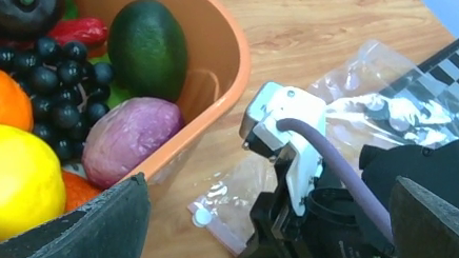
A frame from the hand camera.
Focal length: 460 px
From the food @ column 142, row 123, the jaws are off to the right as seen in the photo.
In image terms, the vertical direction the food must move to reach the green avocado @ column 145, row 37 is up.
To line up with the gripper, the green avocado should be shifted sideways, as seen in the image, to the right.
